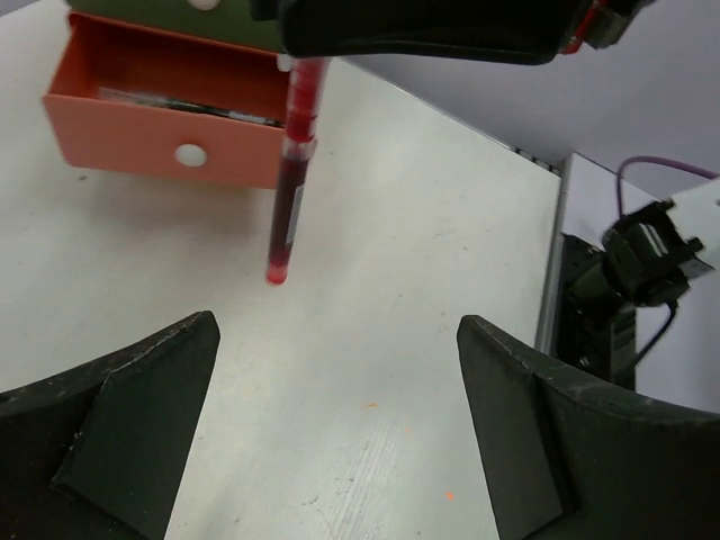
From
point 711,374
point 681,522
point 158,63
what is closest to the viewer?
point 681,522

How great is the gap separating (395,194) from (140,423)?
463 mm

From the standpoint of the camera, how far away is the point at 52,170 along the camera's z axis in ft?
1.352

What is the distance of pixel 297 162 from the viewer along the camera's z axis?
0.486ft

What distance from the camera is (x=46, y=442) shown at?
0.069 m

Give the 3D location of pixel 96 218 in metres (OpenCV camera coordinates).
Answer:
(-0.233, -0.051, 0.400)

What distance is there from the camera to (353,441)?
0.364 meters

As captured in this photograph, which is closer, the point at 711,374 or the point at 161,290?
the point at 161,290

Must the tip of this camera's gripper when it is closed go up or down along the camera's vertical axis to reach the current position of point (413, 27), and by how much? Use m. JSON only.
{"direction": "up", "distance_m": 0.081}

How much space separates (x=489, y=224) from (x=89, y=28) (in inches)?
17.88

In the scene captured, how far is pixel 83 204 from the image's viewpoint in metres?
0.403

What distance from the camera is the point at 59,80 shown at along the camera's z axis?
302 mm

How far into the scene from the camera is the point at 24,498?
66 millimetres

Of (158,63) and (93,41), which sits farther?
(158,63)

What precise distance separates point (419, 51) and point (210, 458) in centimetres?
31.0

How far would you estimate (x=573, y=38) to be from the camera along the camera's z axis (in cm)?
12.8

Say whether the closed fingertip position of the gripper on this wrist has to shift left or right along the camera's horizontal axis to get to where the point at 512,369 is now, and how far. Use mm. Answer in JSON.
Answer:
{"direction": "right", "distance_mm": 42}

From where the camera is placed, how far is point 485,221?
55.6 cm

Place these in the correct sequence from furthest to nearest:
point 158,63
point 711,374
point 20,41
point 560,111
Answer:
point 560,111
point 711,374
point 20,41
point 158,63

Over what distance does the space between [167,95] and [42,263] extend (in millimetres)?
180

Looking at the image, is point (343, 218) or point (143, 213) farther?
point (343, 218)

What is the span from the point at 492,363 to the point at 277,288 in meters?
0.321

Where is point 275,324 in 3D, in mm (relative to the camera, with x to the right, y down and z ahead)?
(-69, 45, 398)

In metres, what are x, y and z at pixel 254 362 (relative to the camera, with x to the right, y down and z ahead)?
(-0.082, 0.075, 0.374)

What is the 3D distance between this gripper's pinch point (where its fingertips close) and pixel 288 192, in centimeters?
5.0

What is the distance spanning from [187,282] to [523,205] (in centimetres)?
44.2

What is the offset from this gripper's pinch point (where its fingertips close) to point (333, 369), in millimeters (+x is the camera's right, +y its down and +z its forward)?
(-11, 68, 243)
